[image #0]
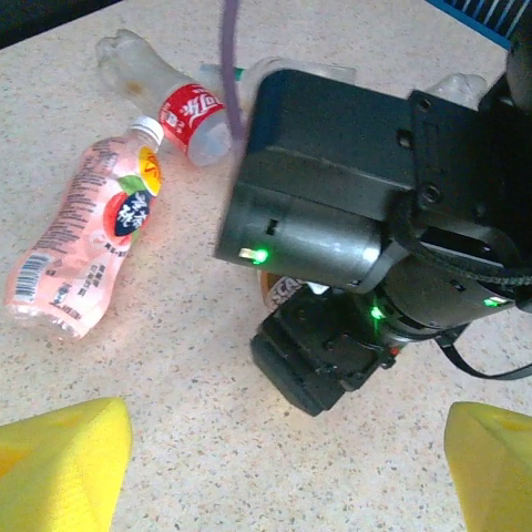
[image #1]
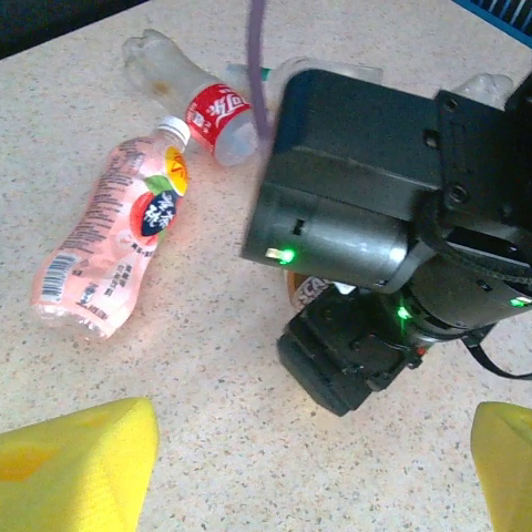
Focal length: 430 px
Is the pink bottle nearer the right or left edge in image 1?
left
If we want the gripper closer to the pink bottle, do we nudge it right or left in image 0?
left
